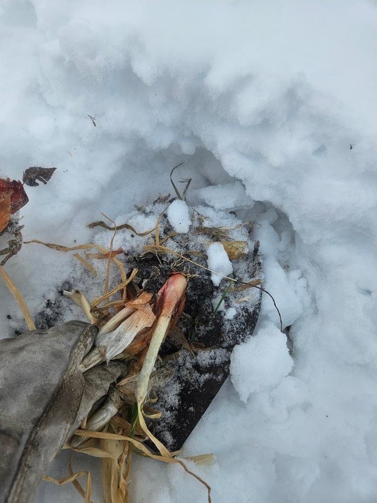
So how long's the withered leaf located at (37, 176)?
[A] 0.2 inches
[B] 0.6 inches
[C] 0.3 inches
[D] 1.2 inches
[D] 1.2 inches
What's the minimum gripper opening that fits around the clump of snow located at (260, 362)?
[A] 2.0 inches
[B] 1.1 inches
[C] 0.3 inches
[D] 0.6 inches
[A] 2.0 inches
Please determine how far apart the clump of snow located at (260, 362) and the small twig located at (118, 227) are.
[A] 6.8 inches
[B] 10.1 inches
[A] 6.8 inches
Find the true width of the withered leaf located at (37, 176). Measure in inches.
0.7 inches.
